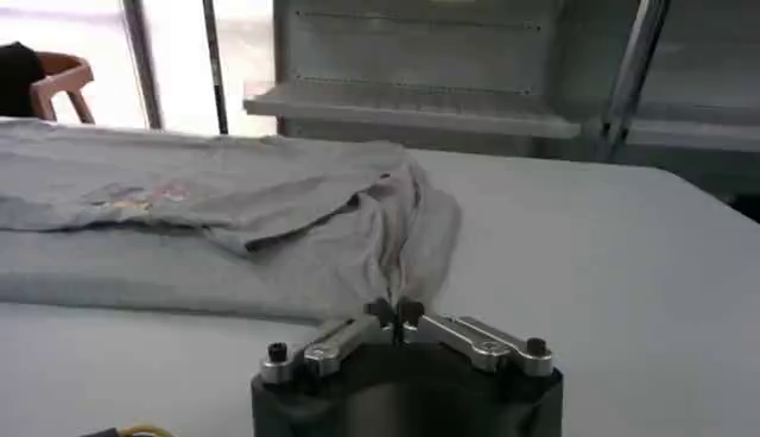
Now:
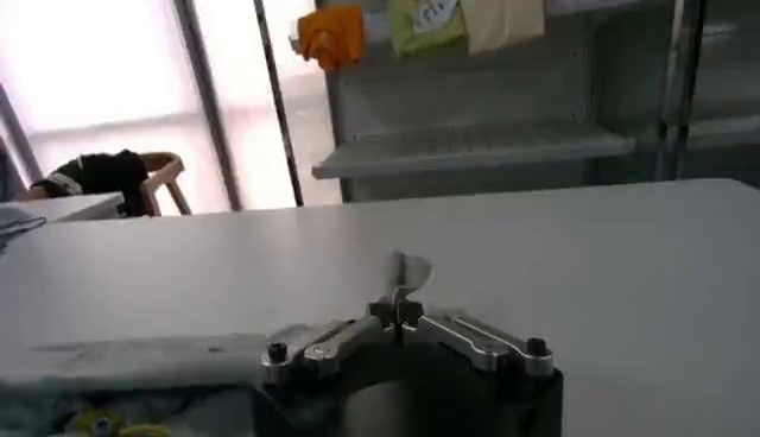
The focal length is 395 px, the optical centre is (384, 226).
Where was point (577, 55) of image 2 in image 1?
[540, 31]
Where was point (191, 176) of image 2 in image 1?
[101, 88]
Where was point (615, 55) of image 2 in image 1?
[576, 38]
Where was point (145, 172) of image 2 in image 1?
[40, 73]
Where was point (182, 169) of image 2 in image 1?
[90, 79]
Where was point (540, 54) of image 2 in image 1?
[505, 22]
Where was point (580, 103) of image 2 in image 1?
[534, 83]
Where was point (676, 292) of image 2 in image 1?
[613, 279]
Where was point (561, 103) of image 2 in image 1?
[516, 79]
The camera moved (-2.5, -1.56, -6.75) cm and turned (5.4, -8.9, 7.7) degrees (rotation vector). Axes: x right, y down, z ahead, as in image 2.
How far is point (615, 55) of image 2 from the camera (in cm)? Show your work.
Match in image 1: (576, 38)
Lens distortion: small
With the camera's turn undone = (576, 38) rotated by (-5.4, 8.9, -7.7) degrees = (621, 39)
Parallax in y = 39 - 55 = -16 px
Pixels from centre = 39 - 226 = -187 px
Depth = (focal length * move down - pixels from centre * move ahead) / parallax = (395 * (-1.56) - (-187) * (-6.75)) / (-16) = (-616.2 - 1262.25) / (-16) = -1878.45 / (-16) = 117.4 cm
